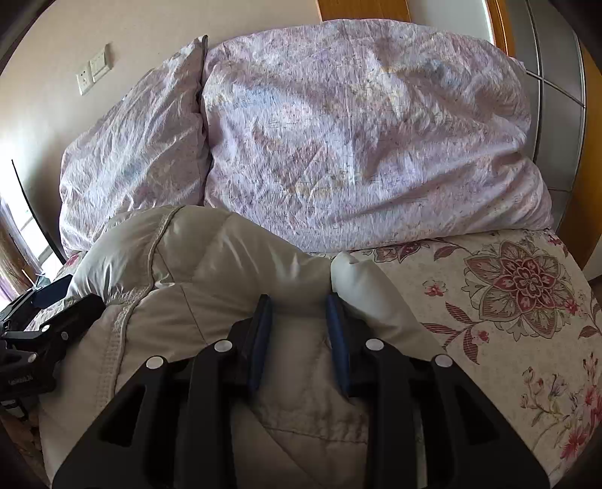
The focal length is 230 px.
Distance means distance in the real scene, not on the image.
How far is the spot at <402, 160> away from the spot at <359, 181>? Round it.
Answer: Approx. 6 cm
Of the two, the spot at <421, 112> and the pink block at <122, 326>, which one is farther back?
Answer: No pink block in this image
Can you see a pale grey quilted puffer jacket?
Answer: Yes
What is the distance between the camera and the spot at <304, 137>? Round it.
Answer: Approx. 25 cm
